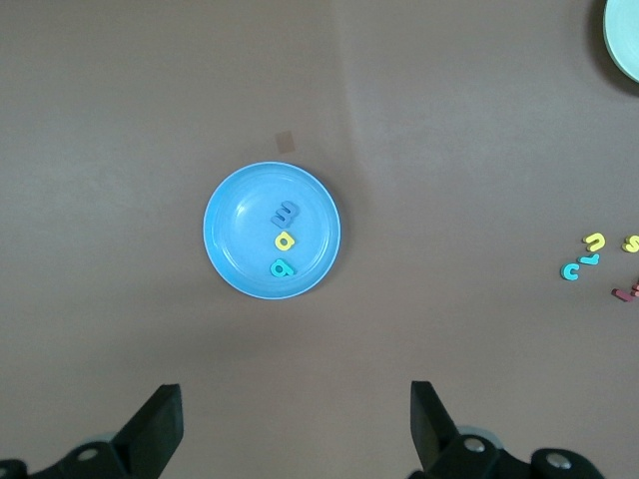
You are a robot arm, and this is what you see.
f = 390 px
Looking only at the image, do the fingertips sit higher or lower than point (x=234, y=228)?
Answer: Lower
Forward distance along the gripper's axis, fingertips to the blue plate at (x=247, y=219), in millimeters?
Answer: Around 418 millimeters
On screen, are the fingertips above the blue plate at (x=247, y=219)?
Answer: No
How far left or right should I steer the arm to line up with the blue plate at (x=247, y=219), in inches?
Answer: Left 4.0 inches
